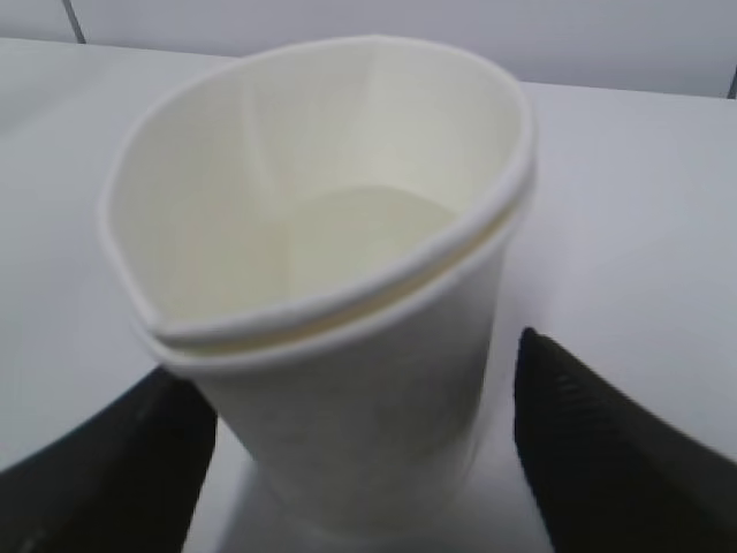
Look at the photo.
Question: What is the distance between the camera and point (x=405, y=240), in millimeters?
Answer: 137 mm

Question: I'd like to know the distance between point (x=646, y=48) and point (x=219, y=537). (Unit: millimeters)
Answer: 275 mm

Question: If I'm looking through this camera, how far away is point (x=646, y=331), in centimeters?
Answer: 16.5 cm

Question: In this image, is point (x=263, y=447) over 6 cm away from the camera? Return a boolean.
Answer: true

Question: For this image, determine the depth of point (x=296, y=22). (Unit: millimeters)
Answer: 335 mm

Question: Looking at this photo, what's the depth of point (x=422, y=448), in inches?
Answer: 4.2 in

